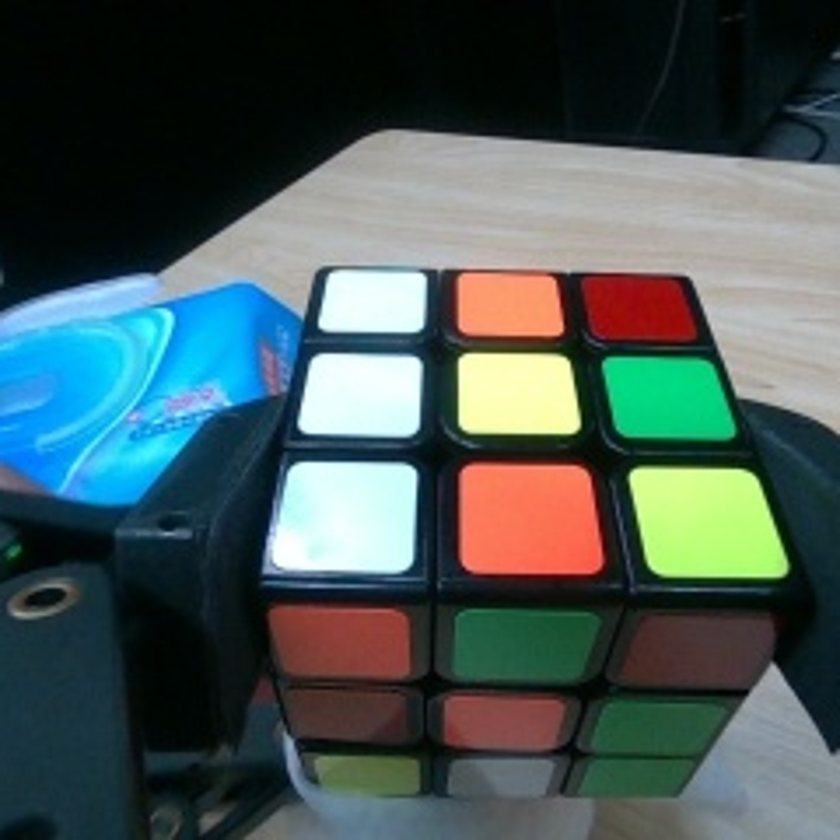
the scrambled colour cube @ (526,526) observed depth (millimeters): 81
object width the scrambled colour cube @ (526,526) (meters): 0.06
